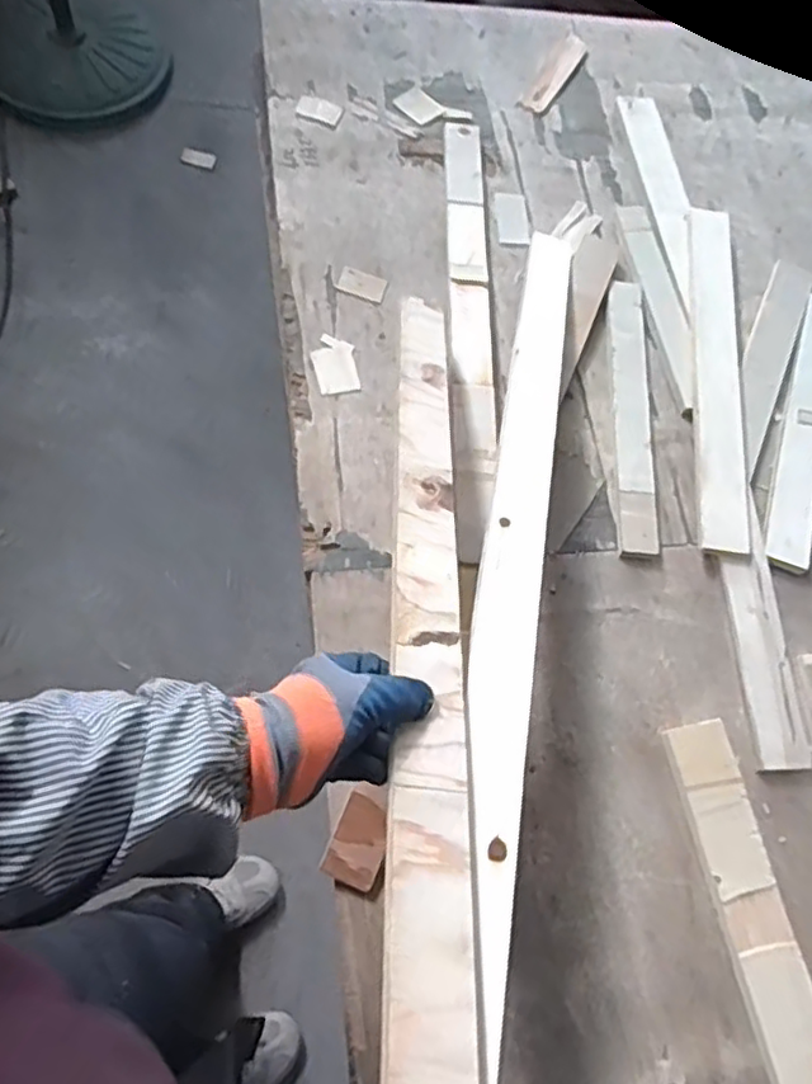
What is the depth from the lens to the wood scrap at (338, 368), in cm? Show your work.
Edge pixels: (325, 333), (336, 395)
Physical size across the view ≈ 6.8 cm
Size in pixels = √((336 - 325)² + (395 - 333)²) = 63 px
Focal length ≈ 770 px
Distance = focal length · physical size / size in pixels = 770 · 6.8 / 63 = 83.1 cm
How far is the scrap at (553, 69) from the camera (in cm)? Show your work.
Edge pixels: (579, 37), (527, 111)
Physical size across the view ≈ 12.2 cm
Size in pixels = √((579 - 527)² + (111 - 37)²) = 90 px
Distance = focal length · physical size / size in pixels = 770 · 12.2 / 90 = 104.4 cm
